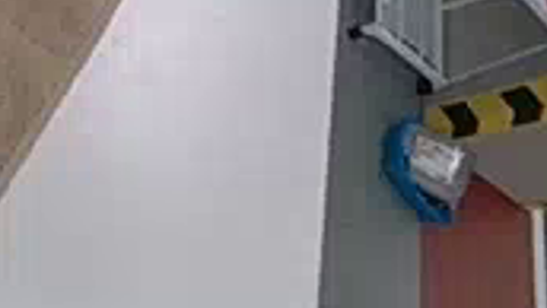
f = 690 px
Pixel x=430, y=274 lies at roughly 228.2cm from the camera.
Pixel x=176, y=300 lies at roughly 36.8cm from the camera.
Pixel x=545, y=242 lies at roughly 306.4cm from the camera.
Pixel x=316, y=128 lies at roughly 50.0cm from the camera.
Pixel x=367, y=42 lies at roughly 226.0cm from the camera.
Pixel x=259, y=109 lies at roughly 45.6cm from the camera.
